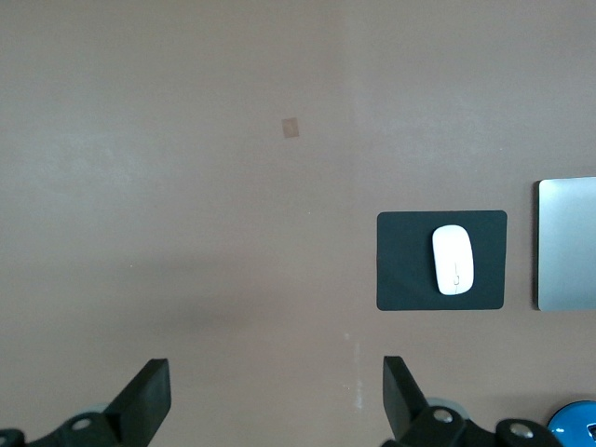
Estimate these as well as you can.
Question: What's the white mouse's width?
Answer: About 5.8 centimeters

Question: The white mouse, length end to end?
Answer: About 10.7 centimeters

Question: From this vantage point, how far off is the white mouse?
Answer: About 56.0 centimeters

